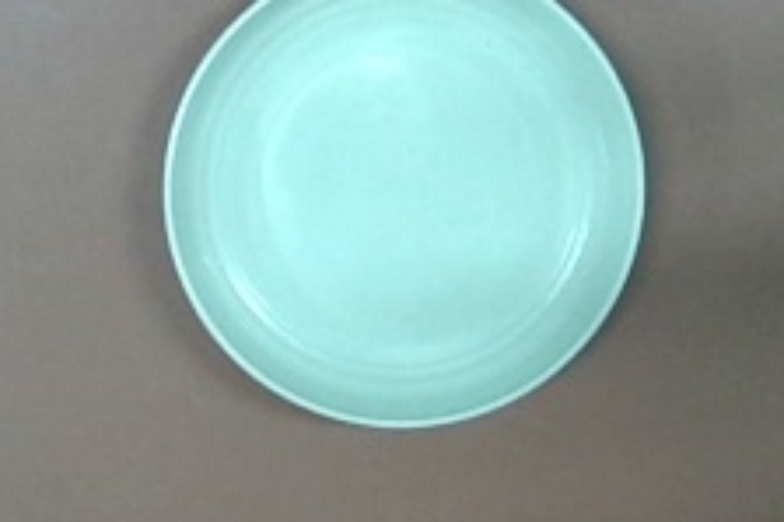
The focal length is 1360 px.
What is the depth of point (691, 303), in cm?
54.1
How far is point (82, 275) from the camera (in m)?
0.549
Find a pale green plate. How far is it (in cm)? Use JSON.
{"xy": [407, 155], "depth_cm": 53.7}
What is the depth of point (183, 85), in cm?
53.5
